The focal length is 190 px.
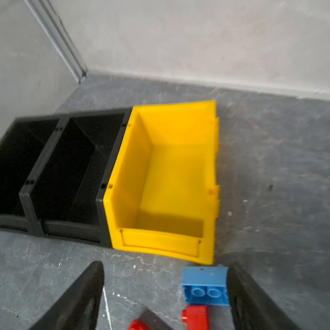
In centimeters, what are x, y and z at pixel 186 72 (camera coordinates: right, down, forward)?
(4.8, -19.5, 41.6)

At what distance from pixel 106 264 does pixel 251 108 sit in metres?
0.33

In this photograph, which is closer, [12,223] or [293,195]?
[293,195]

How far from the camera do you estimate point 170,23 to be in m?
0.35

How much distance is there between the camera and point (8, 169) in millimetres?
335

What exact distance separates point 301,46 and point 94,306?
0.39 metres

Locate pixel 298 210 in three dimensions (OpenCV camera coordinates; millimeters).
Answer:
(164, 53, 225)

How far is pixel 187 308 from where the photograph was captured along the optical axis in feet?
0.60

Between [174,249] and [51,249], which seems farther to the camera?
[51,249]

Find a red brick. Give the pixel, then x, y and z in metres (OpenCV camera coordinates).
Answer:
(195, 317), at (0.029, 0.139, 0.179)

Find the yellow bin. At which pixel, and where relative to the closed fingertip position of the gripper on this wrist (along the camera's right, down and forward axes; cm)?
[110,200], offset (-6.2, -1.3, 11.7)

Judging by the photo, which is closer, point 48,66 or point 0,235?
point 0,235

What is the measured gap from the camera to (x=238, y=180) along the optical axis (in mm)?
264

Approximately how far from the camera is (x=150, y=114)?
0.907 feet

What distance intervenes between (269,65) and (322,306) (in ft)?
1.08

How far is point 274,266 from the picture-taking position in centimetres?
20.4

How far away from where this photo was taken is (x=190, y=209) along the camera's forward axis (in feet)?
0.85

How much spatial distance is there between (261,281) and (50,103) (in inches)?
24.94

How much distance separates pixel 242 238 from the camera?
0.23 m
